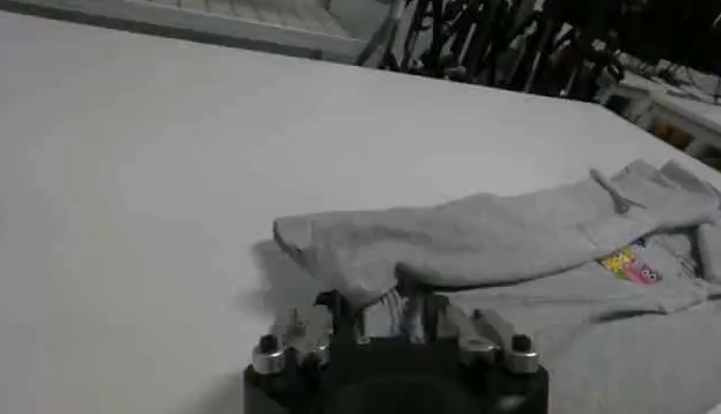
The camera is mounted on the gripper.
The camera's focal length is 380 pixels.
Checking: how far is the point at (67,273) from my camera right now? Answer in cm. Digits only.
20.0
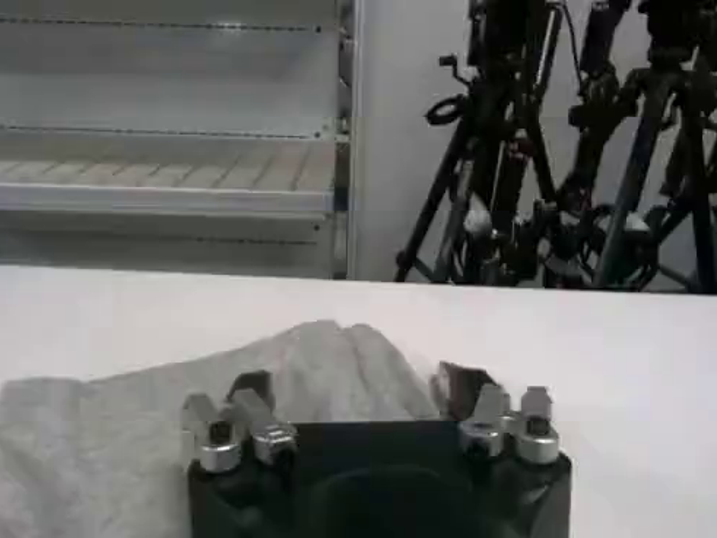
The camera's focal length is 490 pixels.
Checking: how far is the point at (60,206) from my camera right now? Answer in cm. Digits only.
69.4
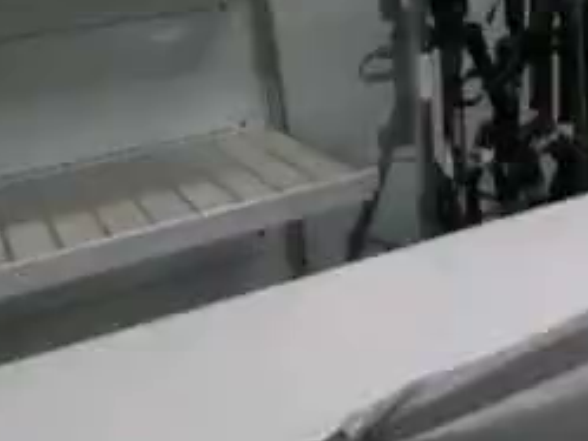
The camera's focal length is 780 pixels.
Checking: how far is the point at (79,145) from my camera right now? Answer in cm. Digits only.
126.3
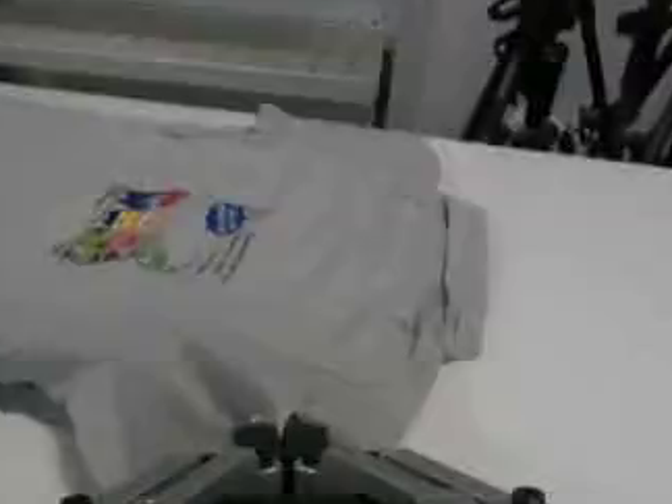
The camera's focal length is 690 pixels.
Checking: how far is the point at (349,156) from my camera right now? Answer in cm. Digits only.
70.8
